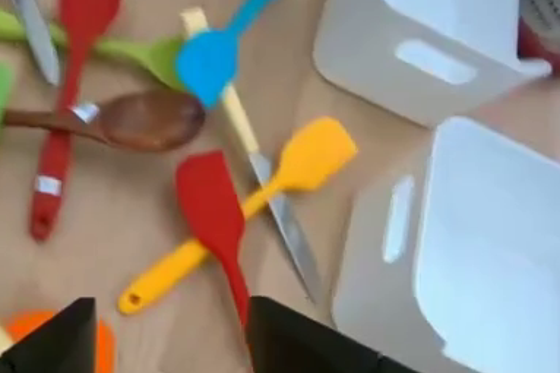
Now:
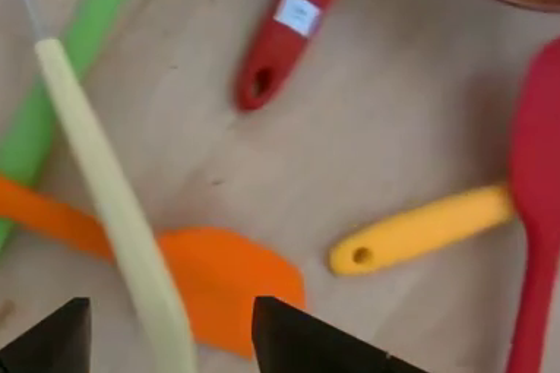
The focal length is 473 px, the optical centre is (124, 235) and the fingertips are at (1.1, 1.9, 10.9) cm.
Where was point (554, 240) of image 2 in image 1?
[233, 256]
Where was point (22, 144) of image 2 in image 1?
out of view
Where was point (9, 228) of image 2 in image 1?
out of view
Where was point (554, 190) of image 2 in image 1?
[218, 230]
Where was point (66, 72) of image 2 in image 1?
out of view
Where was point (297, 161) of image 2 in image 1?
[80, 260]
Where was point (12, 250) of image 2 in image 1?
out of view
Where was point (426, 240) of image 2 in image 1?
[168, 279]
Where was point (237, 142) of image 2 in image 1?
[42, 259]
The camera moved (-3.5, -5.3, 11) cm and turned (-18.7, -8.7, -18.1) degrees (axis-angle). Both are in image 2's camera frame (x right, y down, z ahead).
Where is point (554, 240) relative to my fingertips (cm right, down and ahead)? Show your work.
In image 1: (233, 256)
Lens distortion: small
With the camera's turn undone = (233, 256) rotated by (18.7, 8.7, 18.1) degrees = (328, 146)
Parallax in x = 328 - 554 = -226 px
Pixels from centre = 328 - 124 = 204 px
Depth = (focal length * move right - pixels from centre * move ahead) / parallax = (473 * (-3.5) - 204 * 11) / (-226) = (-1655.5 - 2244) / (-226) = -3899.5 / (-226) = 17.3 cm
Right of the camera ~ 15.9 cm
Down from the camera ~ 0.2 cm
Offset = (right, down, depth) - fingertips = (15.9, 0.2, 17.3) - (1.1, 1.9, 10.9) = (14.8, -1.7, 6.4) cm
Would the fingertips close on that exact spot? no
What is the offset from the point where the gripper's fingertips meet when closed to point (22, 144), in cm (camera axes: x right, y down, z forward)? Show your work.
In image 1: out of view, so can't triangulate
Estimated depth ~ 15.3 cm
Right of the camera = (x - centre x) * depth / focal length = (22 - 124) * 15.3 / 473 = -3.3 cm
Down from the camera = (y - centre y) * depth / focal length = (144 - 235) * 15.3 / 473 = -2.9 cm
Offset = (right, down, depth) - fingertips = (-3.3, -2.9, 15.3) - (1.1, 1.9, 10.9) = (-4.4, -4.8, 4.4) cm
Would the fingertips close on that exact spot? no
